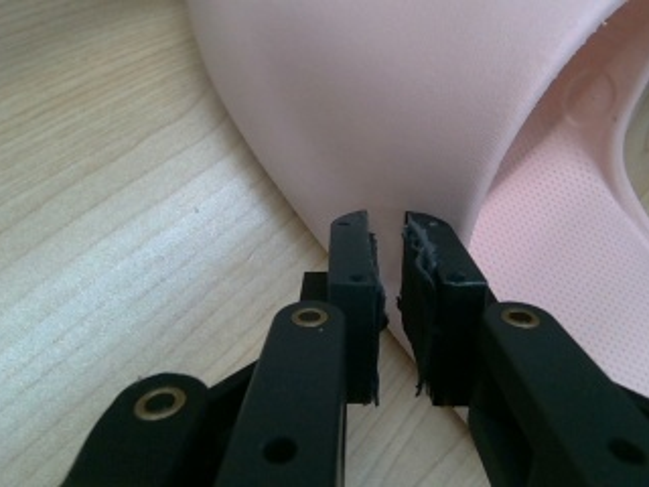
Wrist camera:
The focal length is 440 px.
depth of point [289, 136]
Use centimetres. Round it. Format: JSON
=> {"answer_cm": 11}
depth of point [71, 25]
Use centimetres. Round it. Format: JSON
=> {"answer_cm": 14}
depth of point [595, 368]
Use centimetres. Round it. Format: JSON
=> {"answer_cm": 6}
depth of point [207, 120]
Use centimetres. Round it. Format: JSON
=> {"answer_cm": 14}
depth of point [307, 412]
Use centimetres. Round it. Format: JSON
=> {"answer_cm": 5}
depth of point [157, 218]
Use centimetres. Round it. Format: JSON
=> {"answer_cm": 13}
